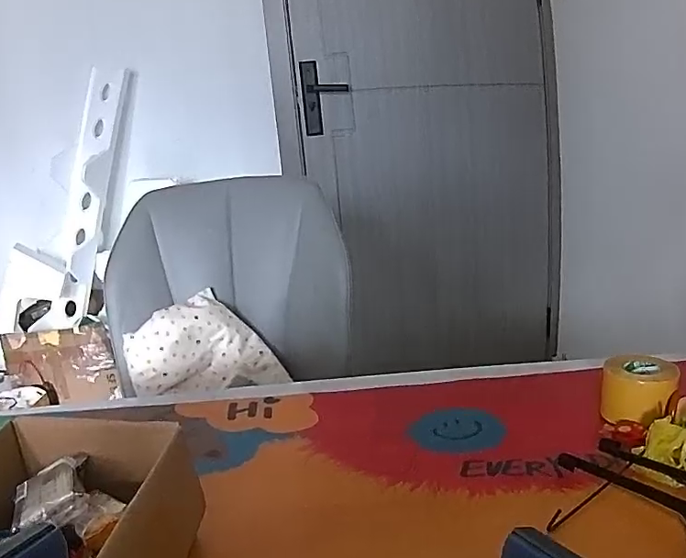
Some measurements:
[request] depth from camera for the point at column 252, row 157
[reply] about 212 cm
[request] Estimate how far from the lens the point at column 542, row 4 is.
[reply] about 198 cm
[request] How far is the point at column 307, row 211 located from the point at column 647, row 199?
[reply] about 79 cm
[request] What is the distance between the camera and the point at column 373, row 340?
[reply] about 230 cm
